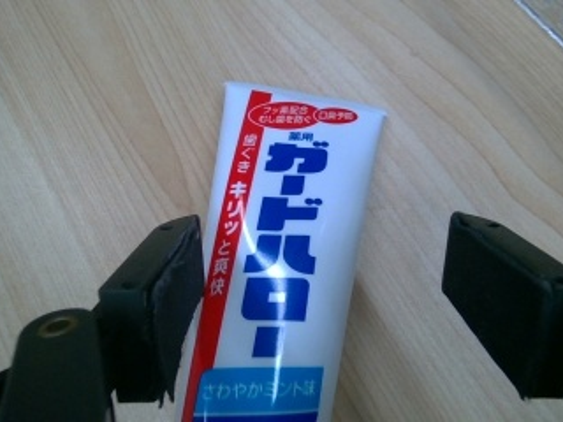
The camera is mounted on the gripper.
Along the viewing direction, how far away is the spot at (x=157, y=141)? Close to 14.7 centimetres.
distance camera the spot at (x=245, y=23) Estimated at 16.1 centimetres.
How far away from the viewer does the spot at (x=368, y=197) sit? Looks like 14.3 centimetres.
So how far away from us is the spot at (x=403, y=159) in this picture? Roughly 14.8 centimetres.
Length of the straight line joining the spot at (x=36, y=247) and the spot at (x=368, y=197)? Close to 12.1 centimetres.
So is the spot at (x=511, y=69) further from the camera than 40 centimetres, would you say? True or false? false
